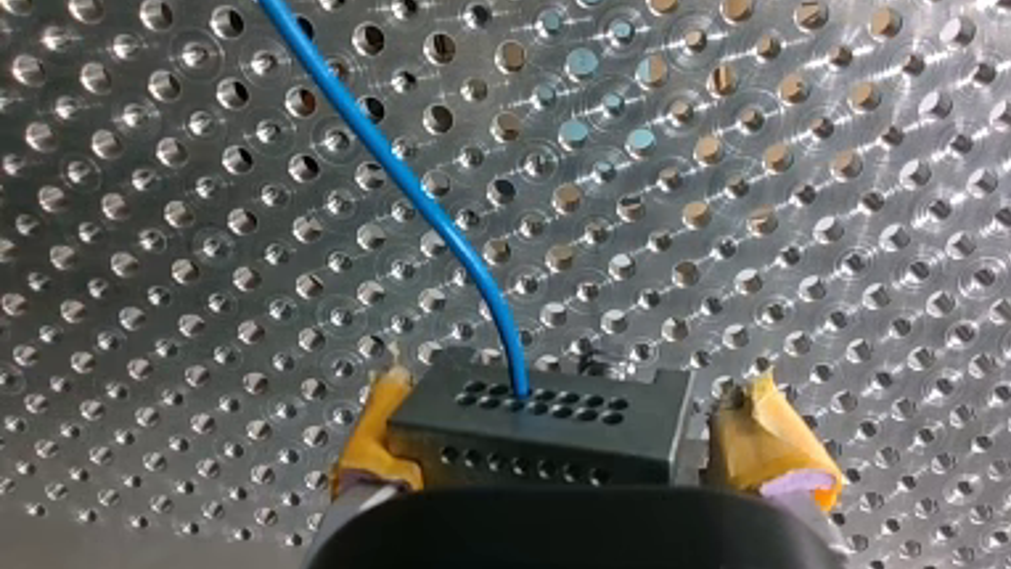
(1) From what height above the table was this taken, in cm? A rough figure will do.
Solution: 23 cm
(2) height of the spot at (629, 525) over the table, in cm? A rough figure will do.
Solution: 17 cm
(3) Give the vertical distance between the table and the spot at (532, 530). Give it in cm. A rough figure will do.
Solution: 17 cm
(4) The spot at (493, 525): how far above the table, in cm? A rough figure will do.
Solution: 17 cm
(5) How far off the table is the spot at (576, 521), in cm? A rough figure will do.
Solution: 17 cm
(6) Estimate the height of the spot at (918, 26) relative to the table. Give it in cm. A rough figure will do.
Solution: 0 cm
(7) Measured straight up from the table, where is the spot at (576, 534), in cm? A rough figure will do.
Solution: 17 cm
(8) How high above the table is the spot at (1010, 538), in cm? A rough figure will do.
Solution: 0 cm
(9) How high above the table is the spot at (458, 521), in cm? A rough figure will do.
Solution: 17 cm
